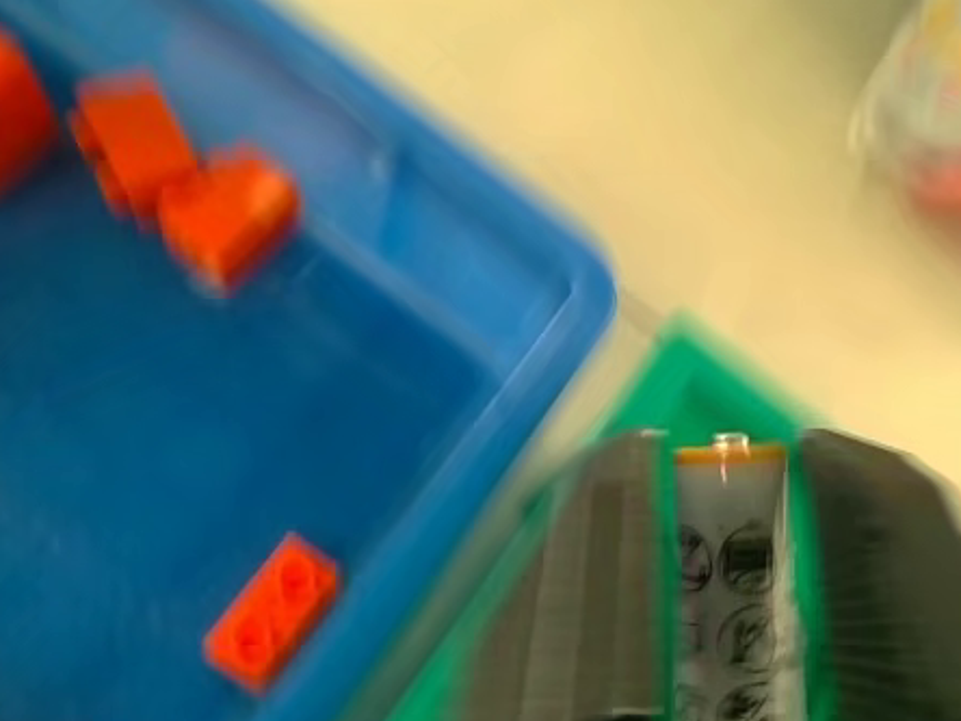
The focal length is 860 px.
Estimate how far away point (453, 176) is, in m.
0.220
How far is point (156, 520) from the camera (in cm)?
20.5
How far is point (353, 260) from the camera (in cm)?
24.0
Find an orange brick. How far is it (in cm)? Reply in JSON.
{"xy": [262, 628], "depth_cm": 19.2}
